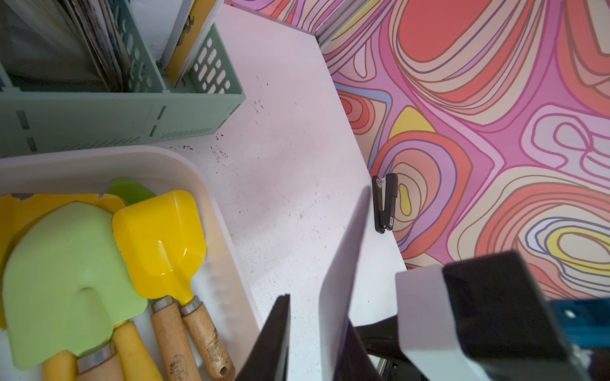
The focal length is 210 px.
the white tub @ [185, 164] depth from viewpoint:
20.4 centimeters.
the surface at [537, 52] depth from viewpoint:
40.8 centimeters.
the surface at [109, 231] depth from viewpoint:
17.7 centimeters.
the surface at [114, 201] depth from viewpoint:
18.3 centimeters.
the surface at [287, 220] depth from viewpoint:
35.4 centimeters.
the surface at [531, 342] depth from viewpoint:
6.2 centimeters.
